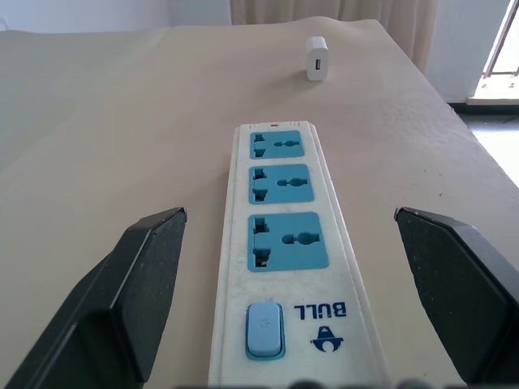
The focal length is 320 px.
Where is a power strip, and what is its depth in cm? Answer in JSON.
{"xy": [294, 320], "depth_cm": 11.2}
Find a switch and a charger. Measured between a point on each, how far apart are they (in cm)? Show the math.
Switch: pixel (263, 315), depth ~ 11.1 cm
Charger: pixel (318, 58), depth ~ 35.6 cm
Gap in the image plane ~ 20.6 cm
Depth gap = 35.6 - 11.1 = 24.5 cm
Distance = sqrt(gap in the image plane**2 + depth gap**2) = sqrt(20.6**2 + 24.5**2) = 32.0 cm
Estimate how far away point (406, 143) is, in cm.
25.6
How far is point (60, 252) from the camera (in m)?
0.188
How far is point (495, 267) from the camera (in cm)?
6.5
